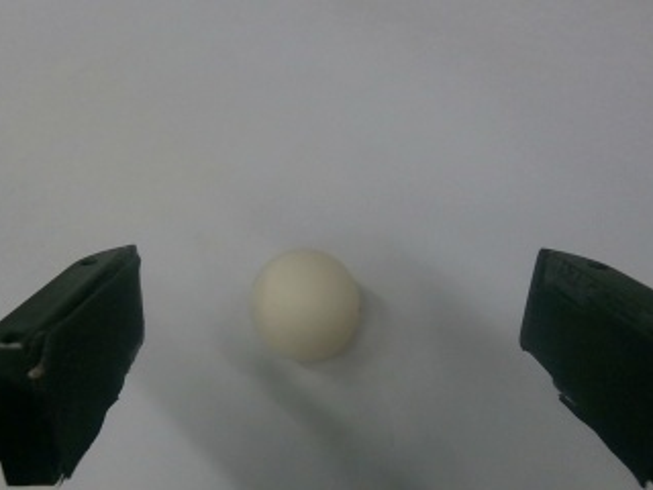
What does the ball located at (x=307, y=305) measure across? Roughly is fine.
Something like 4 centimeters.

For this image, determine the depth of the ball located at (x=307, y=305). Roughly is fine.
It's 15 centimeters away.

